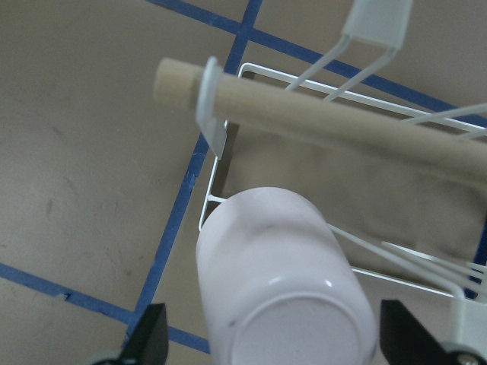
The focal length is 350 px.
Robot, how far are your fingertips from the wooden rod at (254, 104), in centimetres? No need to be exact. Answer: Looks like 10 centimetres.
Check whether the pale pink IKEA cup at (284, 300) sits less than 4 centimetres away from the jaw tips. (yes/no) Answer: No.
